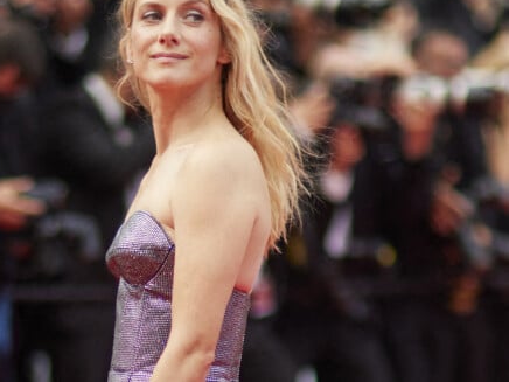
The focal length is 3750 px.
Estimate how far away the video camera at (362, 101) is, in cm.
1423.4
